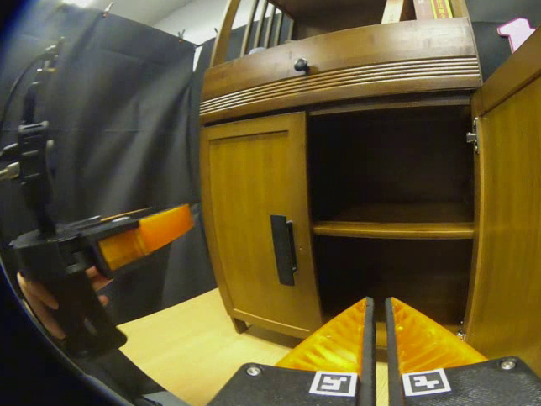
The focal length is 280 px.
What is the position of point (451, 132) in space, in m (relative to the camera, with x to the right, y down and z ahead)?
(0.482, -0.218, 0.582)

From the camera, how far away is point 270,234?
533mm

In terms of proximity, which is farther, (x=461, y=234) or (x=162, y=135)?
(x=162, y=135)

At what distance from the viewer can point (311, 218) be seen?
1.573 ft

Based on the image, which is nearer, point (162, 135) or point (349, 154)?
point (349, 154)

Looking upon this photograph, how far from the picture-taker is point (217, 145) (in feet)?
1.900

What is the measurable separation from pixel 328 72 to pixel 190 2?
7.278 ft

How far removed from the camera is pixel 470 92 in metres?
0.272

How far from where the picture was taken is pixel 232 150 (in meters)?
0.556

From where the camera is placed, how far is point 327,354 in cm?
8.5

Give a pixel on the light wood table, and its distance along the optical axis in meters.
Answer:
(182,345), 0.653 meters

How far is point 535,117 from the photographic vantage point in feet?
0.362

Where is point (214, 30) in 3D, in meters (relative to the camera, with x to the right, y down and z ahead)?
(-0.482, -1.186, 1.386)

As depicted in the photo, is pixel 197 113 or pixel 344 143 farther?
pixel 197 113

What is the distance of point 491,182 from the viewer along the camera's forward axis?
23.6cm

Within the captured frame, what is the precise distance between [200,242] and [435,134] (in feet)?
3.939

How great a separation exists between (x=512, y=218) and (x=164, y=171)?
53.75 inches

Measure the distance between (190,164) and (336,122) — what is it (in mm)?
1087
